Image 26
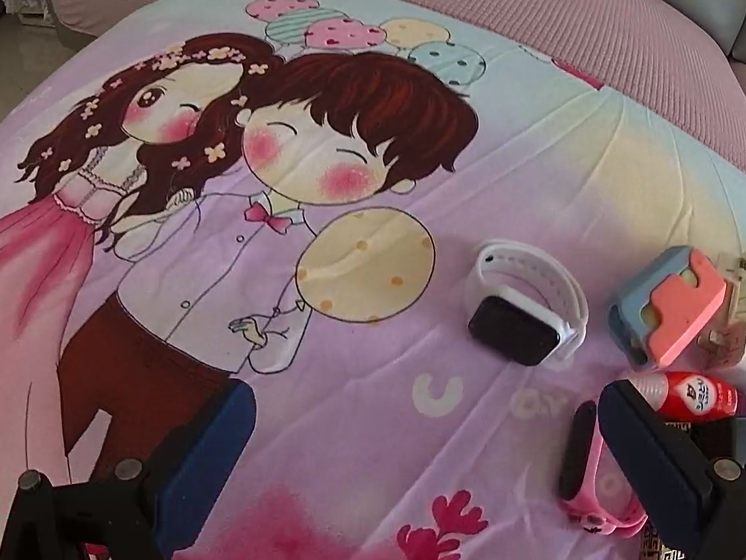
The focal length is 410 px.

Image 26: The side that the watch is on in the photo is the right.
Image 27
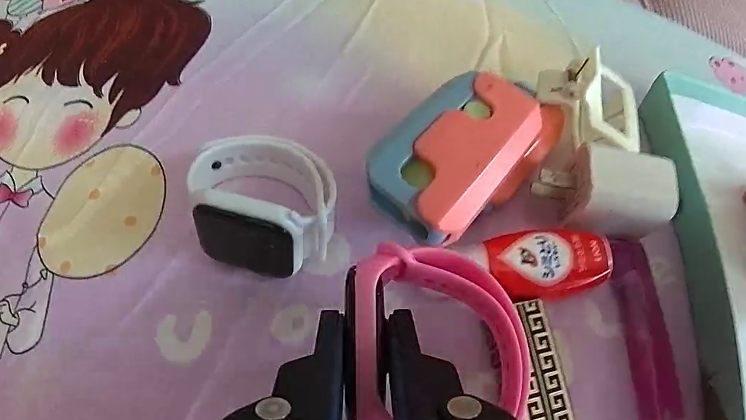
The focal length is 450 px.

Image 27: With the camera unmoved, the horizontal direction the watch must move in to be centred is right.
